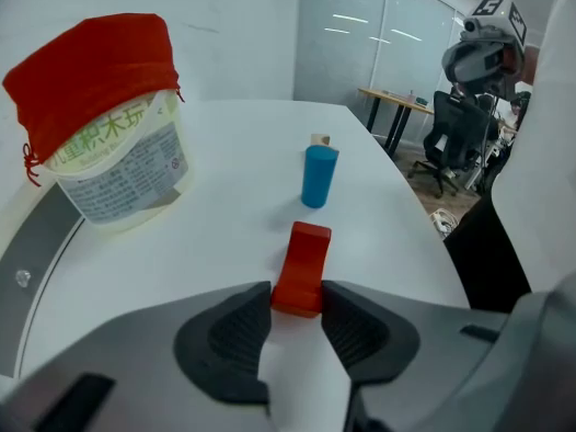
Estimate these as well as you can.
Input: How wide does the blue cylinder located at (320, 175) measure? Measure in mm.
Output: 28 mm
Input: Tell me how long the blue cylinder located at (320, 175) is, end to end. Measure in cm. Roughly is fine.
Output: 6 cm
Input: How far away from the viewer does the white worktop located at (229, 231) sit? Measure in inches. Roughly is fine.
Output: 6 in
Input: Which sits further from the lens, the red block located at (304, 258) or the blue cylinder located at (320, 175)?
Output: The blue cylinder
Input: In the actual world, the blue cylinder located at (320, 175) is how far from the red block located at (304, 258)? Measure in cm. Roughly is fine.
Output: 7 cm
